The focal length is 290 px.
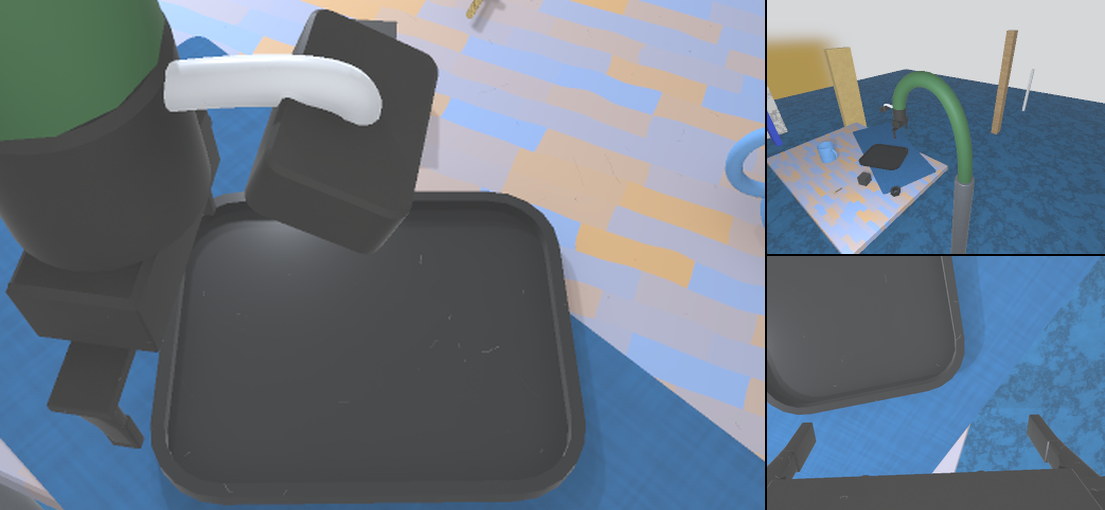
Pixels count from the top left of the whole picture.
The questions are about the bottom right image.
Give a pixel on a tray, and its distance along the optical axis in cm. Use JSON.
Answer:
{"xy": [839, 326], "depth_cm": 24.5}

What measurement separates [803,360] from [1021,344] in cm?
19.8

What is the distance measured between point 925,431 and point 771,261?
200 millimetres

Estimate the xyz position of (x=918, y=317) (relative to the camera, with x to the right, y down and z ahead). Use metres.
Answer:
(-0.015, -0.056, 0.246)

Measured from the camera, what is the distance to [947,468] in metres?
0.309

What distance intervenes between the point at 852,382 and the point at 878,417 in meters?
0.045

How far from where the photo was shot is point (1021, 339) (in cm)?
26.2

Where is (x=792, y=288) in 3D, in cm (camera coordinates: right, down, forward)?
(-11.8, -7.7, 23.2)

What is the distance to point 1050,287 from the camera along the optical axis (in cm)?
24.7

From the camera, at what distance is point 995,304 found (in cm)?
24.9

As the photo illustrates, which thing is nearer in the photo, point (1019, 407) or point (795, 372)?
point (795, 372)

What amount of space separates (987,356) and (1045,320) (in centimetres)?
5.9

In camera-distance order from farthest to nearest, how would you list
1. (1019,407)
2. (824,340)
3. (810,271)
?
(1019,407), (824,340), (810,271)

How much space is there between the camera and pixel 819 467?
11.76 inches

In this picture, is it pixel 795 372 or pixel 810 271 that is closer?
pixel 810 271

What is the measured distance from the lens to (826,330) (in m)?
0.245

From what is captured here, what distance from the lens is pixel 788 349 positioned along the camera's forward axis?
0.817 feet

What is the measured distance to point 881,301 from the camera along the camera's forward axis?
0.239m
